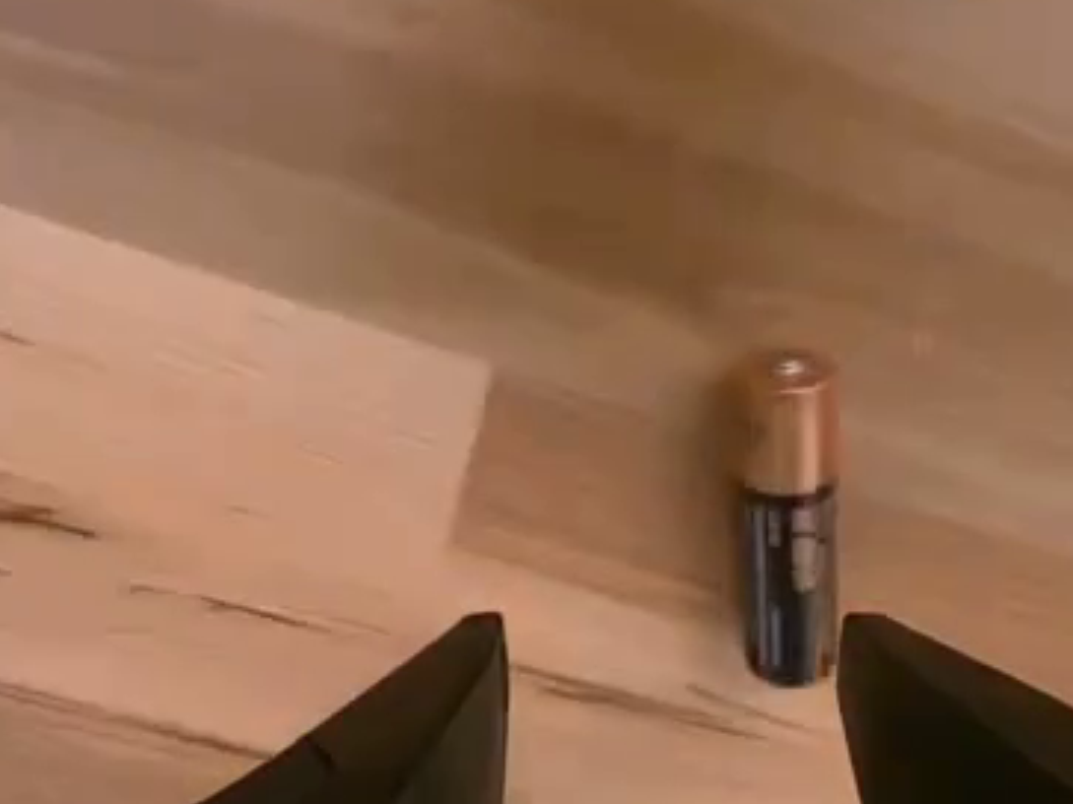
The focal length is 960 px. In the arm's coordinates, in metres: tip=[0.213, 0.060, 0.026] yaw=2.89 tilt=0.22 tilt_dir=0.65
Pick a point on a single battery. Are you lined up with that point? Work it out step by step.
Single battery: at (781, 557)
Where the gripper would land: (705, 485)
Offset right in the picture ≈ 0.012 m
Offset up in the picture ≈ -0.007 m
Picture right, in the arm's axes = (cos(yaw), sin(yaw)) = (cos(2.89), sin(2.89)) = (-0.969, 0.249)
Picture up, in the arm's axes = (-sin(yaw), cos(yaw)) = (-0.249, -0.969)
Move = offset right × picture right + offset up × picture up = 0.012 × (-0.969, 0.249) + (-0.007) × (-0.249, -0.969) = (-0.010, 0.010) m
Target = tip + move = (0.213, 0.060) + (-0.010, 0.010) = (0.203, 0.070) m
Distance to move = √((-0.010)² + 0.010²) = 0.014 m
Lined up (within 0.02 m)? 0.014 < 0.02, so yes
